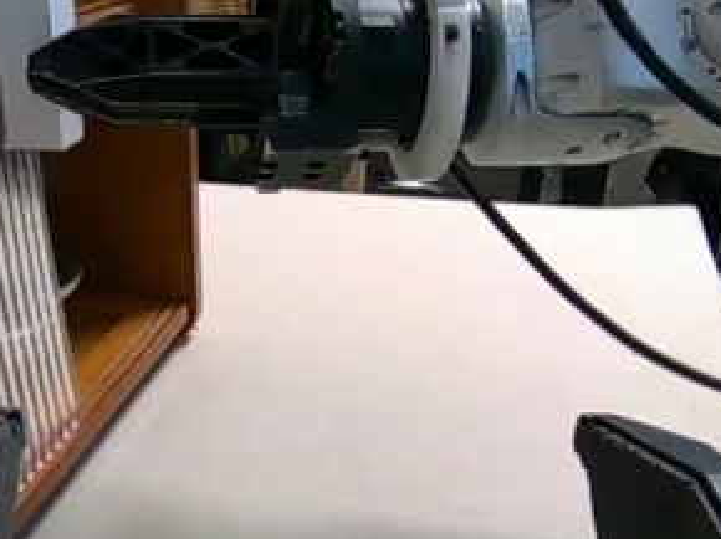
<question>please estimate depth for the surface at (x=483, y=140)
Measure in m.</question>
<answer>Depth: 0.325 m.</answer>
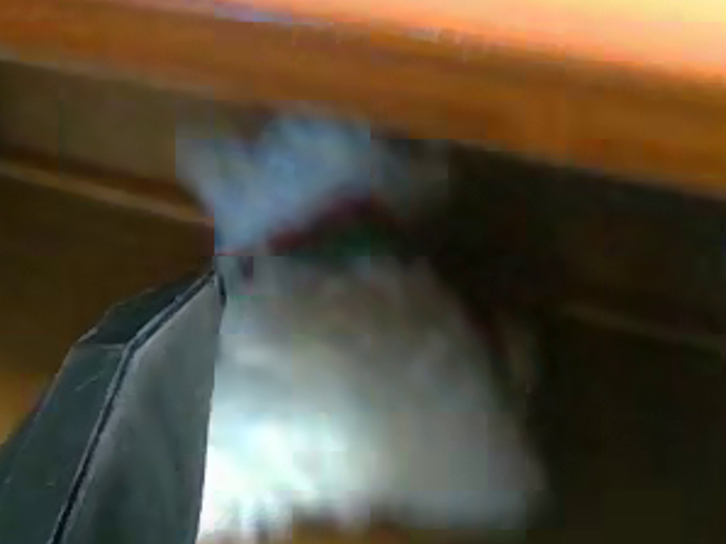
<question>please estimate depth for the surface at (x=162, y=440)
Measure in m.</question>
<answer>Depth: 0.092 m.</answer>
